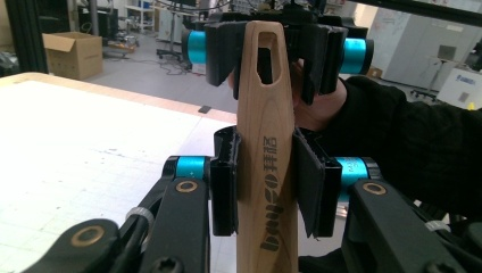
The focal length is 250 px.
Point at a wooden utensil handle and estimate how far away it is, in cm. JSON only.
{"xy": [266, 188], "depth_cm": 8.3}
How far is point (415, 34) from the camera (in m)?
3.504
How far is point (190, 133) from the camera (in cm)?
45.2
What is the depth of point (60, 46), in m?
2.125
